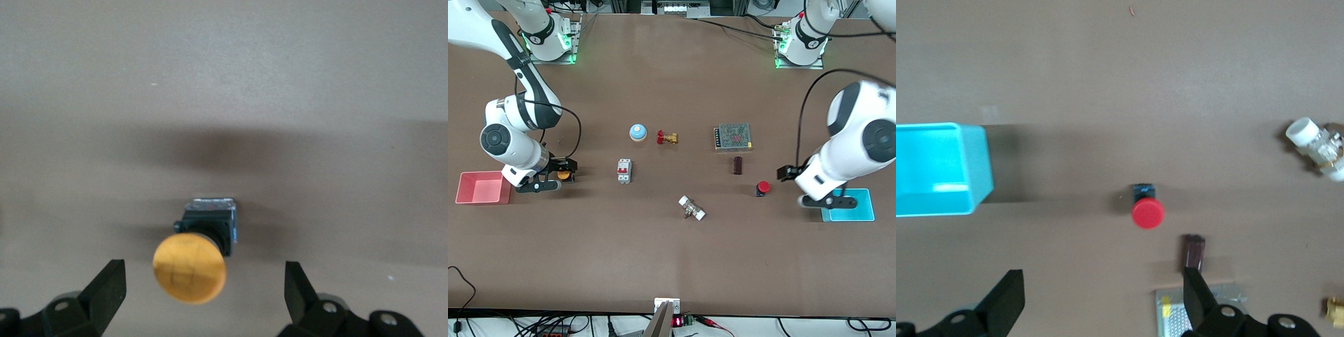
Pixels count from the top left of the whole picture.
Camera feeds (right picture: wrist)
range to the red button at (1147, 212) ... 32.2 centimetres
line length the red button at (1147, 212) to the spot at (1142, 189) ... 5.3 centimetres
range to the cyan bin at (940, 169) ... 38.2 centimetres
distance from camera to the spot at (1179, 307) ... 39.6 centimetres
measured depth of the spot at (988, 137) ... 37.3 centimetres
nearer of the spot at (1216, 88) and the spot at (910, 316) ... the spot at (1216, 88)
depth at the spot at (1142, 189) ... 36.9 centimetres
